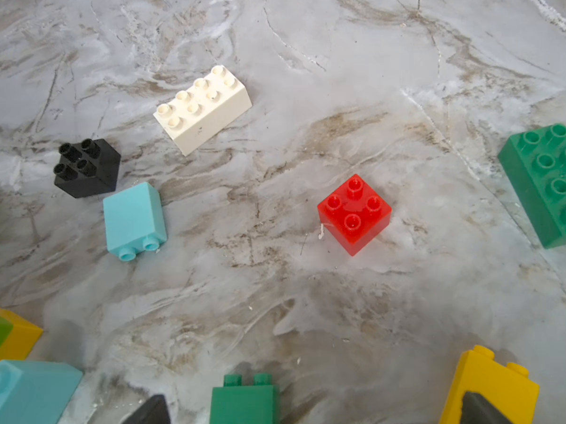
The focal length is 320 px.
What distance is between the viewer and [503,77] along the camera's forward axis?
0.728 feet

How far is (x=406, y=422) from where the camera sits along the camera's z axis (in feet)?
0.482

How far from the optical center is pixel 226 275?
0.665 ft

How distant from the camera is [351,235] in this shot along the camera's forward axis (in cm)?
17.5

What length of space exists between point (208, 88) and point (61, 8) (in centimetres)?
24.7

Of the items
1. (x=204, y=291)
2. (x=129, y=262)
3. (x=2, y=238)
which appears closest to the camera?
(x=204, y=291)

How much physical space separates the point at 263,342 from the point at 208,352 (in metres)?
0.032

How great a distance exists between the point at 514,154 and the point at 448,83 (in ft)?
0.258

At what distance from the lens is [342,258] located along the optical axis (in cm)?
19.0

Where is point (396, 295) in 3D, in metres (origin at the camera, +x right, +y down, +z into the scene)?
(0.066, 0.045, 0.174)

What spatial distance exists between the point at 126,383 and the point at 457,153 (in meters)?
0.243

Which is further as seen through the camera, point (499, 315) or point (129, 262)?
point (129, 262)

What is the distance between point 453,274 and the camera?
0.562ft

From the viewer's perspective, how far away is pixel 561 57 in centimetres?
21.9

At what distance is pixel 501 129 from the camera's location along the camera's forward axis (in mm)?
204

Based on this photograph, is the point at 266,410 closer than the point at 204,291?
Yes

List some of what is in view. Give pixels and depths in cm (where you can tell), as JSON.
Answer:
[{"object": "long dark green brick", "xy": [560, 184], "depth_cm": 15.9}, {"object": "yellow brick", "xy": [491, 391]}, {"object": "table", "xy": [409, 23], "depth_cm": 26.5}, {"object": "white brick", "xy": [205, 109], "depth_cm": 24.1}, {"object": "red brick", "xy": [353, 214], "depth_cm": 17.5}]

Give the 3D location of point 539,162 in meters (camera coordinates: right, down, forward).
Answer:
(0.144, -0.026, 0.164)
